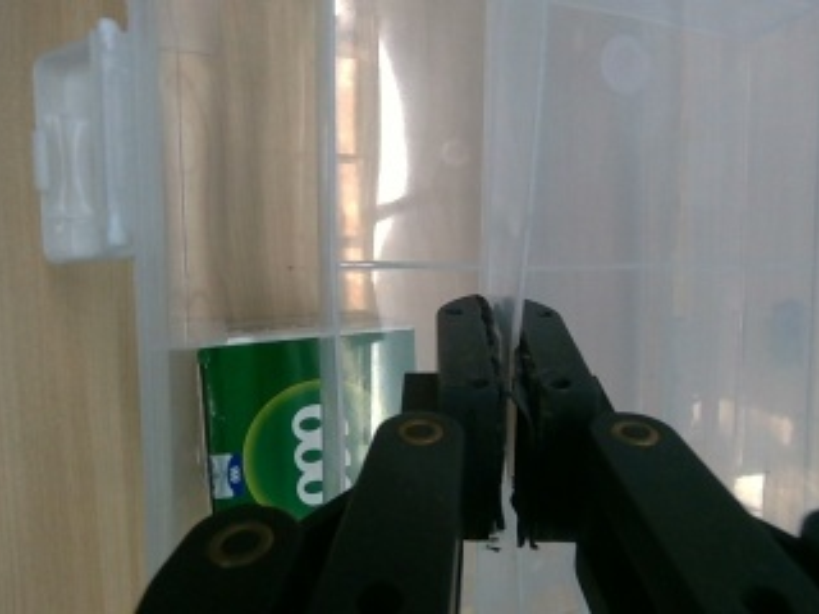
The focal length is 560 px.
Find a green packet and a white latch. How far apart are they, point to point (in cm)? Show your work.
Green packet: pixel (262, 374), depth ≈ 17.6 cm
White latch: pixel (62, 78), depth ≈ 17.4 cm
Offset across the image ≈ 11.3 cm
Depth offset = 17.6 - 17.4 = 0.2 cm
Total distance = sqrt(offset across the image^2 + depth offset^2) = sqrt(11.3^2 + 0.2^2) = 11.3 cm
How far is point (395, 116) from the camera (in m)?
0.247
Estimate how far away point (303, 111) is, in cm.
25.7
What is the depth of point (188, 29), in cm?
23.7
